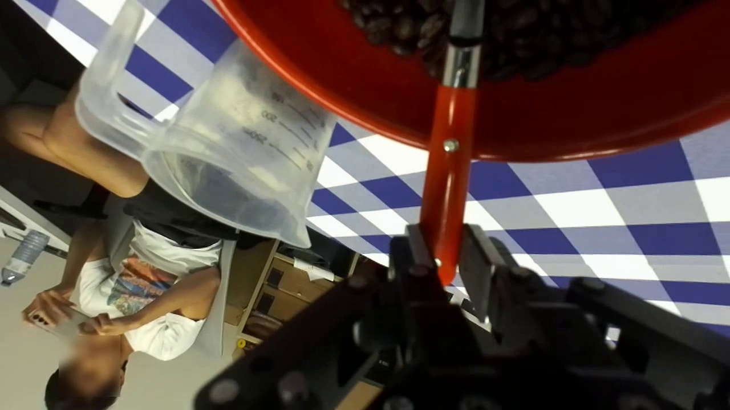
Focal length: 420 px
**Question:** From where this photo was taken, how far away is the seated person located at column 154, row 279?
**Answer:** The camera is 160.7 centimeters from the seated person located at column 154, row 279.

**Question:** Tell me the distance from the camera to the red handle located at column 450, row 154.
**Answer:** I'd say 15.0 centimeters.

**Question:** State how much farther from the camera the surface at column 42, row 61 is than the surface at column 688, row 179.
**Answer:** Close to 177.8 centimeters.

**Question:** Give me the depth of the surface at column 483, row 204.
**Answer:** It's 30.9 centimeters away.

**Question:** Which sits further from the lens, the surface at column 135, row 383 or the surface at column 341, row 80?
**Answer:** Farther: the surface at column 135, row 383

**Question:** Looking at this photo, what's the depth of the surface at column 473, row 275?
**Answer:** Depth: 14.8 centimeters.

